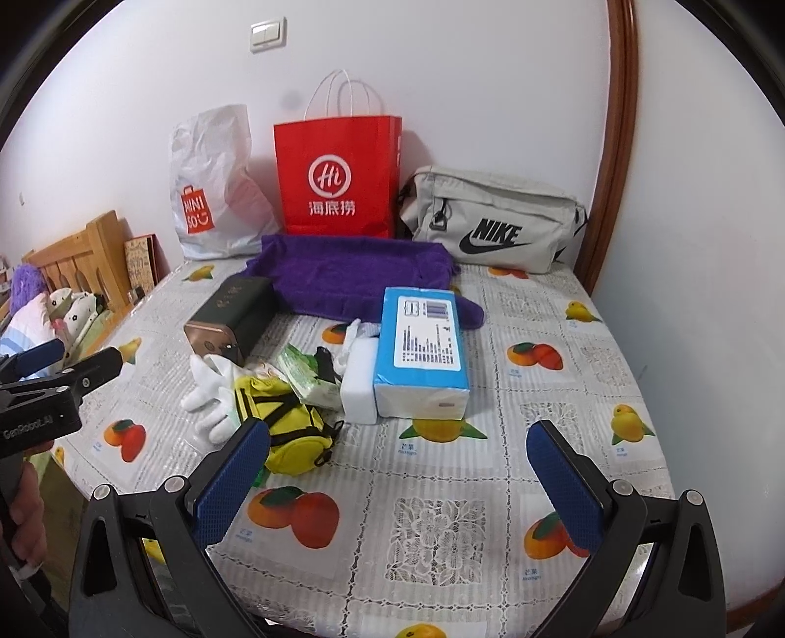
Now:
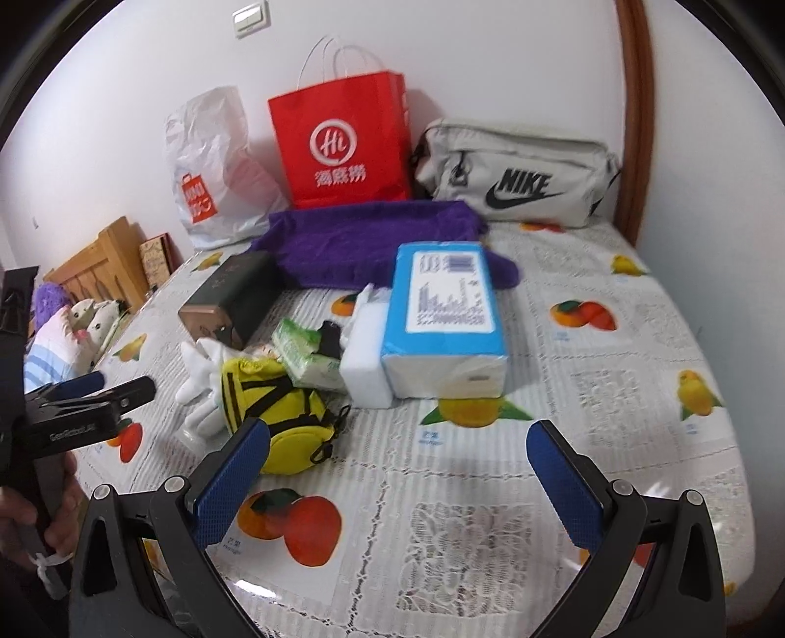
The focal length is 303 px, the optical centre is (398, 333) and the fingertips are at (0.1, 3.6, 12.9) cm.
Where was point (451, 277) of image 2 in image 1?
[429, 322]
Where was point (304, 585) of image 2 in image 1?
[310, 564]
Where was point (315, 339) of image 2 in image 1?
[314, 364]
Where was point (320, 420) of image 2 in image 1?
[320, 431]
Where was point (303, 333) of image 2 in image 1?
[304, 359]
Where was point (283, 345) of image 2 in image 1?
[289, 368]
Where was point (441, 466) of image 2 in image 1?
[416, 470]
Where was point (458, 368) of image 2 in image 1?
[432, 397]
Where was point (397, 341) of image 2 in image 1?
[386, 374]
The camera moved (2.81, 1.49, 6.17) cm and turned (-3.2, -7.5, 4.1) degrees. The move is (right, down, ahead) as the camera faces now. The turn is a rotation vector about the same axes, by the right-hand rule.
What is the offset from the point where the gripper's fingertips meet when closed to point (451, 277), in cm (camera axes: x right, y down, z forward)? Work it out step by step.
In image 1: (429, 322)
Lens distortion: small
With the camera's turn undone = (429, 322) rotated by (3.2, 7.5, -4.1) degrees = (469, 301)
Disparity in y = 301 - 277 = 24 px
Pixels from centre = 301 - 333 = -32 px
Depth = (focal length · move down - pixels from centre · move ahead) / disparity = (303 · 1.49 - (-32) · 6.17) / 24 = (451.47 - (-197.44)) / 24 = 648.91 / 24 = 27.0 cm
Right of the camera = (x - centre x) · depth / focal length = (451 - 398) · 27.0 / 303 = 4.7 cm
Down from the camera = (y - centre y) · depth / focal length = (277 - 333) · 27.0 / 303 = -5.0 cm
Offset = (right, down, depth) - fingertips = (4.7, -5.0, 27.0) - (0.1, 3.6, 12.9) = (4.6, -8.6, 14.1) cm
If I closed now, would that point be between the fingertips? no
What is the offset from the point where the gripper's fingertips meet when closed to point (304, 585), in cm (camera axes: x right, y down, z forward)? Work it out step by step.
In image 1: (310, 564)
Lens distortion: too large to triangulate
Estimated depth ≈ 13.7 cm
Right of the camera ≈ -6.1 cm
Down from the camera ≈ 16.2 cm
Offset = (right, down, depth) - fingertips = (-6.1, 16.2, 13.7) - (0.1, 3.6, 12.9) = (-6.2, 12.6, 0.8) cm
If I closed now, would that point be between the fingertips? no
